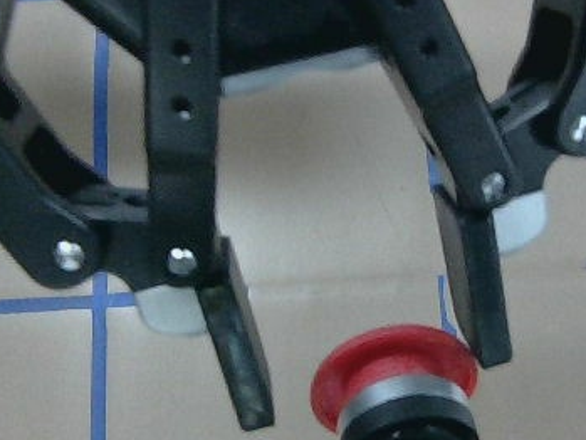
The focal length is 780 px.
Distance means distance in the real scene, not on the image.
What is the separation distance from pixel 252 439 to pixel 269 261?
0.121 metres

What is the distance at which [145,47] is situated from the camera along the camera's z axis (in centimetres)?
13.2

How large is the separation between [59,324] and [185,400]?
0.102 meters

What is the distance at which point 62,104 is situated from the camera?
59.7 centimetres

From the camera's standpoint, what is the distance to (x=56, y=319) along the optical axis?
0.554 metres

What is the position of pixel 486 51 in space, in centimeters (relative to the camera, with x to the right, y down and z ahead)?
(14.4, -12.6, 57.7)

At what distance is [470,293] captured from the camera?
0.160 metres

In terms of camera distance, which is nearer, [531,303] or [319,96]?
[531,303]

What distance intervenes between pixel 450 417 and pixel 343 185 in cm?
40.6

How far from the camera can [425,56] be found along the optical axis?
0.133 metres

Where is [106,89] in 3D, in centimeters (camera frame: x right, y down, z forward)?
(-13.6, -9.5, 59.8)

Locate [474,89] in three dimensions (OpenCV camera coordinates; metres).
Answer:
(0.032, -0.023, 0.136)

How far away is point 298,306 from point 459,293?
0.375m

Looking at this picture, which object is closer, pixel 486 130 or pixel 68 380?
pixel 486 130

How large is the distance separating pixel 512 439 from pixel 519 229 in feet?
1.265

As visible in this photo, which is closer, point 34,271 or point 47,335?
point 34,271

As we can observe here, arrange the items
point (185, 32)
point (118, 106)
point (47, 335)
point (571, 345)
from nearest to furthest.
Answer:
point (185, 32) < point (571, 345) < point (47, 335) < point (118, 106)

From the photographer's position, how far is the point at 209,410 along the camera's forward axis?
0.526 metres

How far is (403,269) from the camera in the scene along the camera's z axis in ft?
1.766

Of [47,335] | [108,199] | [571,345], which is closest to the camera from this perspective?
[108,199]

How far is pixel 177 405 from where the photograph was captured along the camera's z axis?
52.9cm

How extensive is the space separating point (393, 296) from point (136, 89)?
0.243m

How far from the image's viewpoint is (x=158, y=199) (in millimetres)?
144
